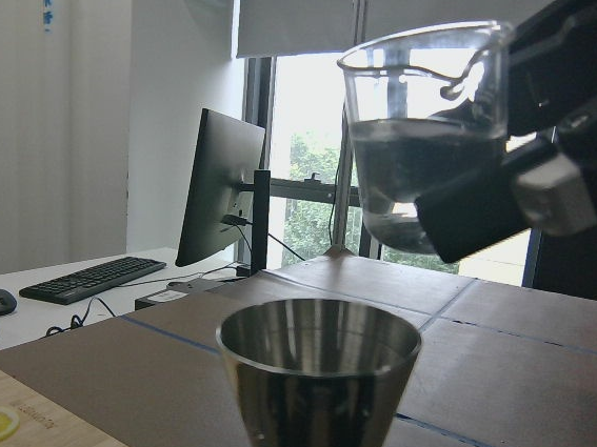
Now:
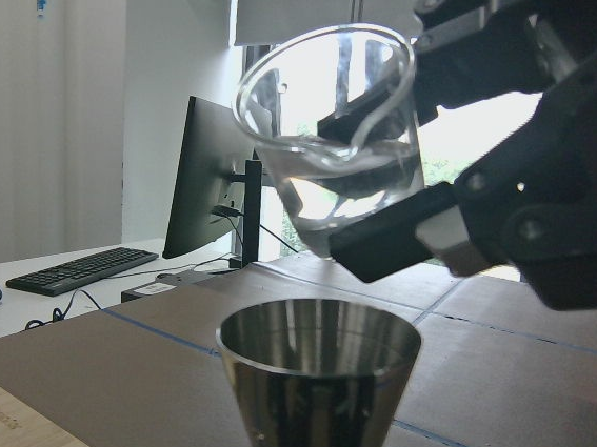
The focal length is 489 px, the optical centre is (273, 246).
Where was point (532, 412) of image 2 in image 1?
[543, 411]
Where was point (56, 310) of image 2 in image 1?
[74, 317]
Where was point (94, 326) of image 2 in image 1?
[112, 332]
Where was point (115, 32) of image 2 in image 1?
[120, 45]
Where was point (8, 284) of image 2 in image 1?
[22, 293]
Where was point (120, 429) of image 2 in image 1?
[149, 429]
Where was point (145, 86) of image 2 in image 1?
[150, 98]
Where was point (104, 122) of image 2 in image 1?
[109, 133]
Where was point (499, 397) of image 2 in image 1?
[510, 396]
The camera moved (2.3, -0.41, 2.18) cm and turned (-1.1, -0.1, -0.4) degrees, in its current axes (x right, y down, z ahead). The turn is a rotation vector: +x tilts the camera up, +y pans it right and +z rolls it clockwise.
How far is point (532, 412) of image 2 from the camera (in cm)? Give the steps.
In image 1: (543, 411)
Lens distortion: small
With the camera's turn undone = (543, 411) rotated by (1.1, 0.1, 0.4) degrees = (541, 403)
Shift in x = 541 - 532 = 9 px, too small to triangulate
Depth: about 55.5 cm
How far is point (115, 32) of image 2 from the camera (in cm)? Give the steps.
In image 1: (120, 45)
Lens distortion: small
With the camera's turn undone = (120, 45) rotated by (1.1, 0.1, 0.4) degrees = (121, 33)
Shift in x = 121 - 115 = 6 px, too small to triangulate
Depth: about 216.7 cm
